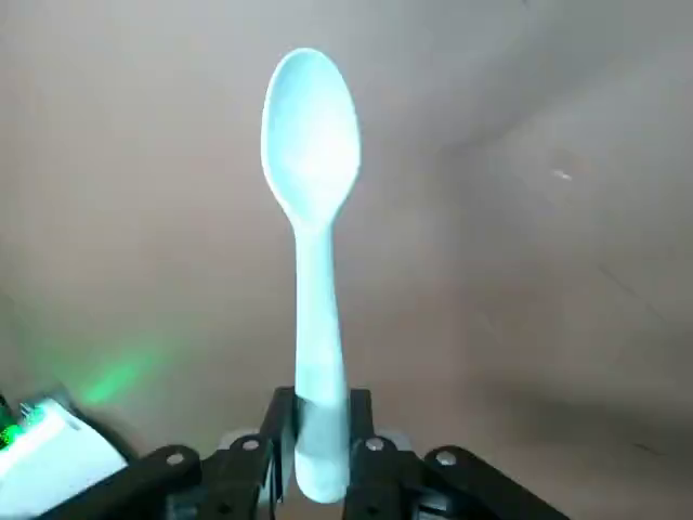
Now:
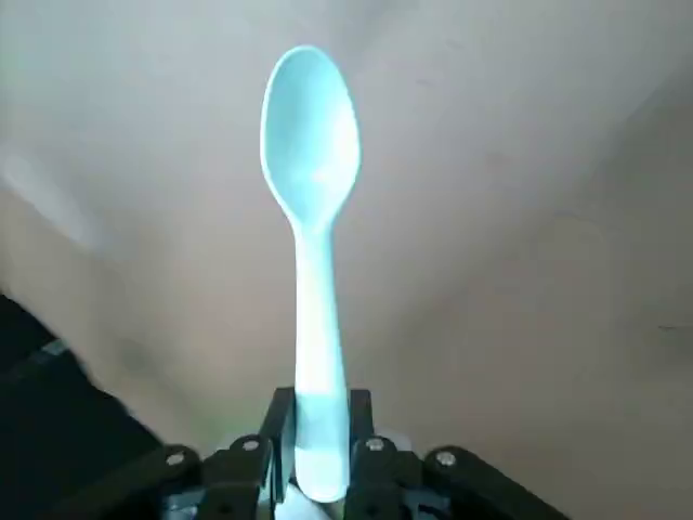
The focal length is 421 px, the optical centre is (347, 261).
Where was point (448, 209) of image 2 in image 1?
[504, 232]
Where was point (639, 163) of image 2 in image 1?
out of view
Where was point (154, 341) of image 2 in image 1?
[13, 249]
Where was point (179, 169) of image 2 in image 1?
[113, 22]
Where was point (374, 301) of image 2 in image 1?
[343, 307]
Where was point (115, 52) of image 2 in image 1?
out of view
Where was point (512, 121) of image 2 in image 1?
[665, 148]
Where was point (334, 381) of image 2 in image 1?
moved
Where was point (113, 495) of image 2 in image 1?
on the gripper
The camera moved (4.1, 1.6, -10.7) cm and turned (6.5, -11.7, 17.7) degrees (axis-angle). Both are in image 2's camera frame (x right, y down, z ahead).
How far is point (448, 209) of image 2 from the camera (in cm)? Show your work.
Match in image 1: (504, 232)
Lens distortion: small
Without the rotation = (504, 232) rotated by (-6.5, 11.7, -17.7) degrees = (597, 214)
Disparity in x = 597 - 448 = 149 px
Pixels from centre = 597 - 347 = 250 px
Depth = (focal length * move right - pixels from centre * move ahead) / disparity = (421 * 4.1 - 250 * (-10.7)) / 149 = (1726.1 - (-2675)) / 149 = 4401.1 / 149 = 29.5 cm
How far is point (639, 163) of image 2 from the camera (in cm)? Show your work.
Match in image 1: out of view, so can't triangulate
Estimated depth: about 23.2 cm
